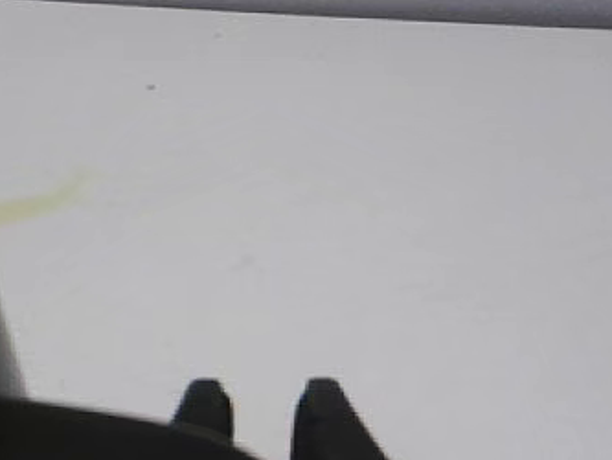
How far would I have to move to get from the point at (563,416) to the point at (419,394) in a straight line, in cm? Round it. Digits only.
3
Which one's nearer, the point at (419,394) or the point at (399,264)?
point at (419,394)
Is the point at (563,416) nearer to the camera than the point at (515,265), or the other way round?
point at (563,416)
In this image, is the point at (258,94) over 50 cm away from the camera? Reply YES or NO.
NO
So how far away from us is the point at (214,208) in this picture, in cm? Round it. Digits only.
21
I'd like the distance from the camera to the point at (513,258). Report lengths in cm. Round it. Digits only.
21
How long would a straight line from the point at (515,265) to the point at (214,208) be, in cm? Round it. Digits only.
7
